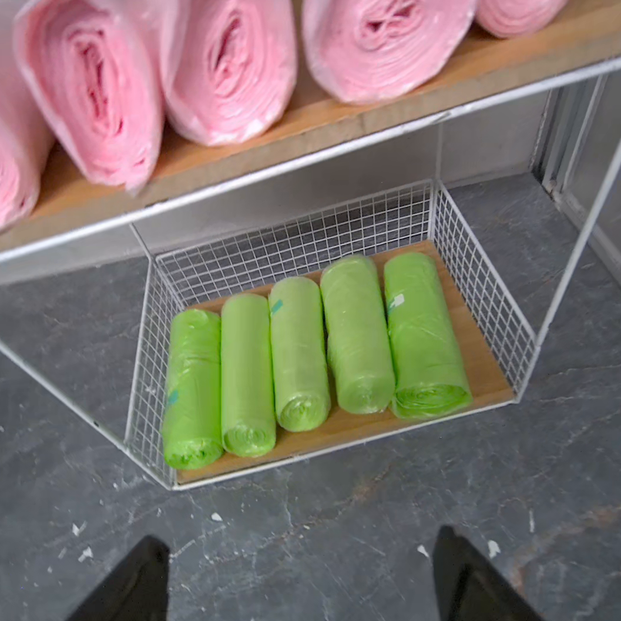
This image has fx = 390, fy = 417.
Prompt: How long is a straight line from the fingertips to the light green plastic roll at (359, 356) in centimetres?
Response: 21.9

Prompt: fingers to the wooden board at (348, 427) how far
Report lengths in centimetres.
Response: 24.2

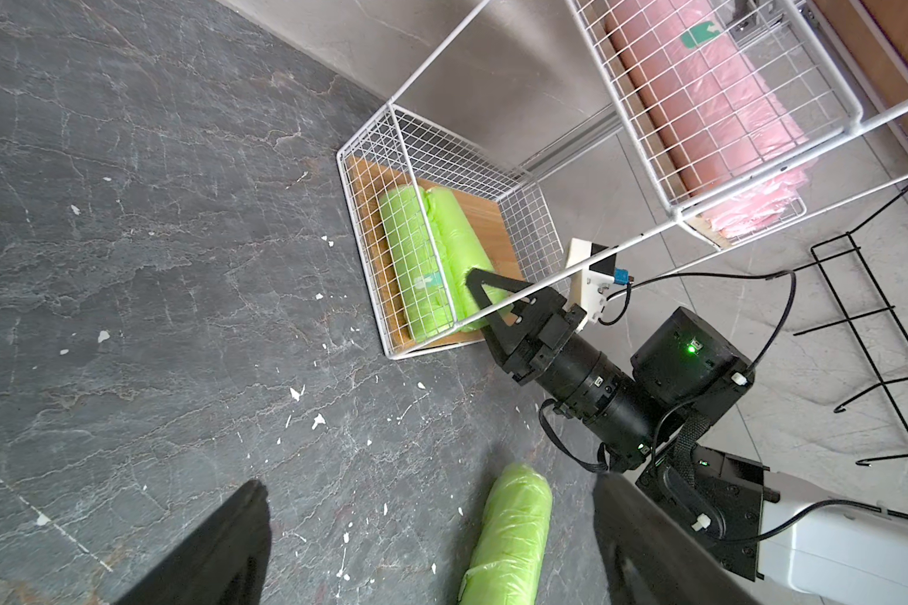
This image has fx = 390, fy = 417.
Prompt: How long is a straight line from the fingertips to the outermost pink roll at (726, 126) in centimetres?
Response: 22.3

Prompt: fingers to the light green roll at (398, 204) how far
Report lengths in centimetres.
Response: 28.2

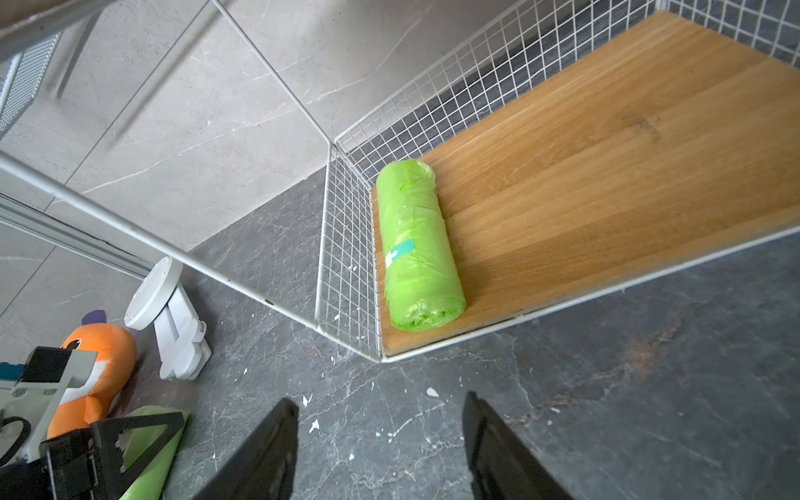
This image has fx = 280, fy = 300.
Prompt: How long is a straight line from the fingertips to the light green soft plastic roll at (423, 290) in centimetres?
Response: 9.0

Prompt: fingers to the wooden board at (637, 167) how far
Report lengths in centimetres.
Response: 21.0

